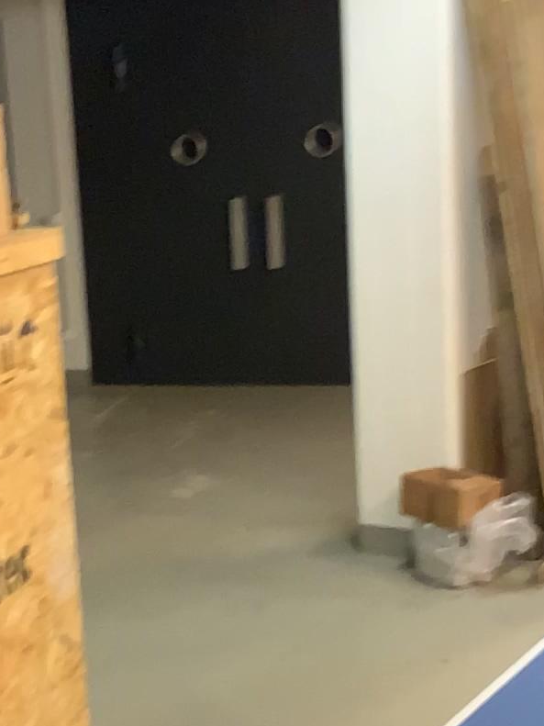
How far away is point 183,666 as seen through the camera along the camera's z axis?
4.37 metres

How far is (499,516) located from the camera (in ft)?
16.3

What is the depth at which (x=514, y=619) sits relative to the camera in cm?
460

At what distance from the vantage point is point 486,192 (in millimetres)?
5027

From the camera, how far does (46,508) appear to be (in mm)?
3076

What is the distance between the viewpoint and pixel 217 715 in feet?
13.1

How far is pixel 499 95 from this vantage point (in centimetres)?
495
